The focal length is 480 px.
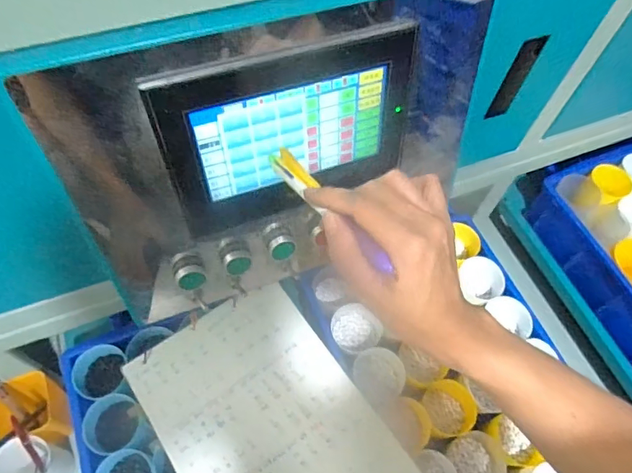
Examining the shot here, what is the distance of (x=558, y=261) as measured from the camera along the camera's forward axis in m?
0.76

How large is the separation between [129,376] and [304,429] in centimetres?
20.9

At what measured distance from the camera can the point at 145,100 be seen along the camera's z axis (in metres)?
0.32

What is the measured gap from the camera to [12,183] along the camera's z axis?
43.9cm

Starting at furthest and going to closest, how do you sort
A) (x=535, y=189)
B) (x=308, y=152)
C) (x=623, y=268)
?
(x=535, y=189)
(x=623, y=268)
(x=308, y=152)

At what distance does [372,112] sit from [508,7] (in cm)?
14.3

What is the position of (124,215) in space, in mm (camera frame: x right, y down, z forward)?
(-152, -16, 378)

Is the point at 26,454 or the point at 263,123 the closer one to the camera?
the point at 263,123

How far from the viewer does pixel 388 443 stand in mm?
523

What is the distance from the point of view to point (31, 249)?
1.519 feet

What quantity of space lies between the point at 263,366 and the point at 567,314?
0.51m

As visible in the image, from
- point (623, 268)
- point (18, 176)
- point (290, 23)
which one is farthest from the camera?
point (623, 268)

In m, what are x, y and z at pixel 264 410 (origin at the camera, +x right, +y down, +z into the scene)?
(-0.058, 0.197, 0.538)

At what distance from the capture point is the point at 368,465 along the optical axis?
0.51 m

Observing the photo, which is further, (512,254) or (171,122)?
(512,254)

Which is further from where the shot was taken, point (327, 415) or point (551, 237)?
point (551, 237)

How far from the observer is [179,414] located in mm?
525

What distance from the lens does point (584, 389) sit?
305 mm

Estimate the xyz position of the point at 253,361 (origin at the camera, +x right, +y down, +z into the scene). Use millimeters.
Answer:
(-74, 148, 563)

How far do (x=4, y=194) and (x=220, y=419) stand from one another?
0.32 m

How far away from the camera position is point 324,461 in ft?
1.68

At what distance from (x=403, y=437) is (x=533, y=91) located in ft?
1.39

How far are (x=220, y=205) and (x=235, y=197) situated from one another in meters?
0.01
